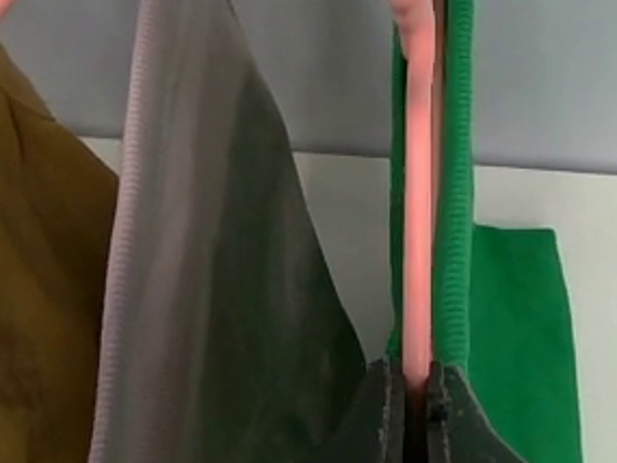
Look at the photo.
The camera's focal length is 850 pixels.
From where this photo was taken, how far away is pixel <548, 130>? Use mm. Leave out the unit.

539

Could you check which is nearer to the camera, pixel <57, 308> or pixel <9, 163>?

pixel <9, 163>

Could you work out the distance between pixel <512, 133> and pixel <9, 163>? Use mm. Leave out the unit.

322

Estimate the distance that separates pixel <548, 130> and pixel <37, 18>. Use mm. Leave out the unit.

312

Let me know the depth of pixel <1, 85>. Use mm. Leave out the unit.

332

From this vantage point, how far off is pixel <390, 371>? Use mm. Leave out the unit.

132

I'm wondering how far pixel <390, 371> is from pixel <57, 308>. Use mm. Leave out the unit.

308

